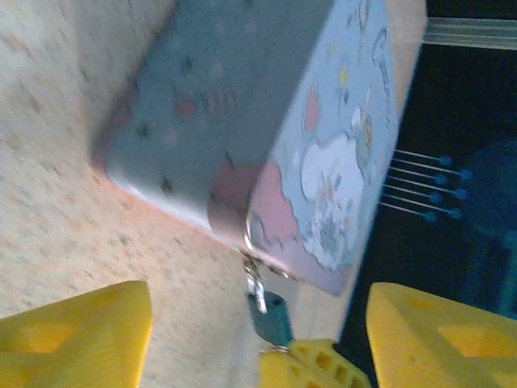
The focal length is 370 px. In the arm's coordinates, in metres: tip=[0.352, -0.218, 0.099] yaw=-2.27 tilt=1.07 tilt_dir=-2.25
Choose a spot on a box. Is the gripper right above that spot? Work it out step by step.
Box: at (255, 131)
Going straight down, the gripper lands at: (45, 208)
Error right in the picture ≈ 0.034 m
Error up in the picture ≈ 0.030 m
Picture right, in the arm's axes = (cos(yaw), sin(yaw)) = (cos(-2.27), sin(-2.27)) = (-0.644, -0.765)
Picture up, in the arm's axes = (-sin(yaw), cos(yaw)) = (0.765, -0.644)
Move = error right × picture right + error up × picture up = 0.034 × (-0.644, -0.765) + 0.030 × (0.765, -0.644) = (0.001, -0.045) m
New position = tip + move = (0.352, -0.218) + (0.001, -0.045) = (0.353, -0.263) m
Distance to move = √(0.001² + (-0.045)²) = 0.045 m
Lined up (within 0.02 m)? 0.045 ≥ 0.02, so no
